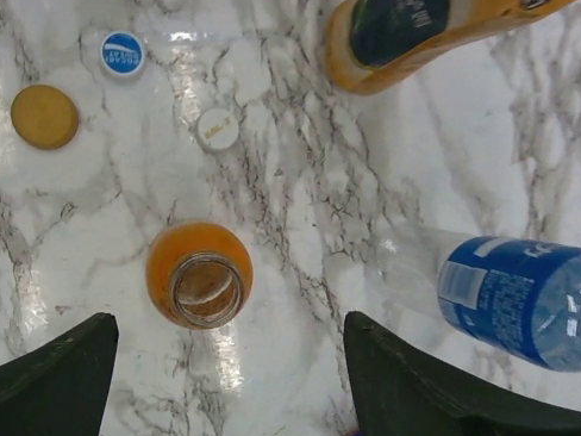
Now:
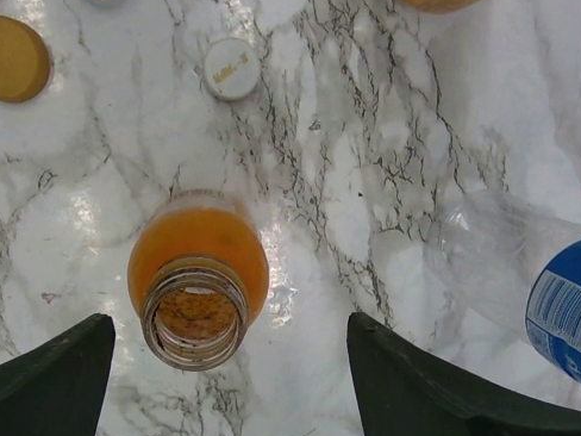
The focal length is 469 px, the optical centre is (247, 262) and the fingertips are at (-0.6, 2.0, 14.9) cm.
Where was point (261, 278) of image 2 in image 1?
[249, 275]
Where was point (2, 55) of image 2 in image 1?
[44, 113]
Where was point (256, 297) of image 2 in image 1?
[246, 289]
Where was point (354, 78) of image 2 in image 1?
[306, 138]
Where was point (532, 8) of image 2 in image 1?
[426, 95]
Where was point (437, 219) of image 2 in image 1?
[372, 244]
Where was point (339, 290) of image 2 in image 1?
[301, 302]
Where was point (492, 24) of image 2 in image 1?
[400, 104]
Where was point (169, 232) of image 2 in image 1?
[180, 237]
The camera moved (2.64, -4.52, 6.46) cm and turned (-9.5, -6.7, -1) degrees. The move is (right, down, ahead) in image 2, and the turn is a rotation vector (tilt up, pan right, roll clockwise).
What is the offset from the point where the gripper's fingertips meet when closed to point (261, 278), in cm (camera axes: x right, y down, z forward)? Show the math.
Match in image 1: (249, 275)
Lens distortion: small
Corrected for the turn = (249, 275) rotated by (9.5, 6.7, 1) degrees = (305, 197)
Parallax in y = 197 - 278 = -81 px
Pixels from centre = 197 - 262 = -65 px
Depth = (focal length * move down - pixels from centre * move ahead) / parallax = (469 * (-4.52) - (-65) * 6.46) / (-81) = (-2119.88 - (-419.9)) / (-81) = -1699.98 / (-81) = 21.0 cm
Right of the camera = (x - centre x) * depth / focal length = (261 - 247) * 21.0 / 469 = 0.6 cm
Down from the camera = (y - centre y) * depth / focal length = (278 - 262) * 21.0 / 469 = 0.7 cm
From the fingertips = (right, down, depth) - fingertips = (0.6, 0.7, 21.0) - (-0.6, 2.0, 14.9) = (1.2, -1.3, 6.1) cm
Between the fingers? no
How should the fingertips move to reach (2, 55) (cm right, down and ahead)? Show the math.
Match in image 1: (44, 113)
Lens distortion: small
Corrected for the turn = (44, 113) rotated by (9.5, 6.7, 1) degrees = (98, 27)
Parallax in x = 98 - 2 = 96 px
Pixels from centre = 98 - 247 = -149 px
Depth = (focal length * move right - pixels from centre * move ahead) / parallax = (469 * 2.64 - (-149) * 6.46) / 96 = (1238.16 - (-962.54)) / 96 = 2200.7 / 96 = 22.9 cm
Right of the camera ~ -12.1 cm
Down from the camera ~ -10.2 cm
From the fingertips = (right, down, depth) - fingertips = (-12.1, -10.2, 22.9) - (-0.6, 2.0, 14.9) = (-11.5, -12.2, 8.0) cm
Between the fingers? no
